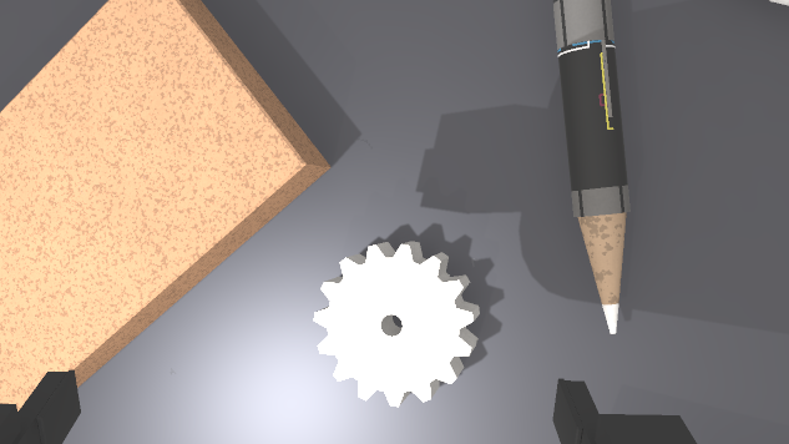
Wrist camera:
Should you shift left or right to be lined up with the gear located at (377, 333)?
right
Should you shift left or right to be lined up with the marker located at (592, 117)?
right
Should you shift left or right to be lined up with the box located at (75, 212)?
left
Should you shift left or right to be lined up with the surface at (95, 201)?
left
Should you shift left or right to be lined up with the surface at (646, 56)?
right
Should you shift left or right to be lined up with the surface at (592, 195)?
right
